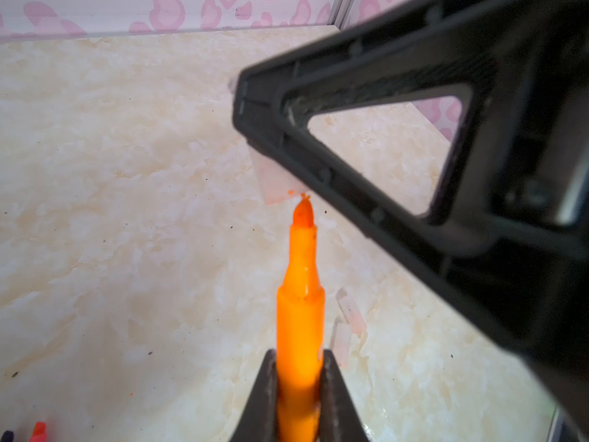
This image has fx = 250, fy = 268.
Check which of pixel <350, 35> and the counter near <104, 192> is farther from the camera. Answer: counter near <104, 192>
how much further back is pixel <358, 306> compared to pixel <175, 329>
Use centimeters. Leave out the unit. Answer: 6.1
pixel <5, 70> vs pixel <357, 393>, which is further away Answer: pixel <5, 70>
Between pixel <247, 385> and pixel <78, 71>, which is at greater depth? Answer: pixel <78, 71>
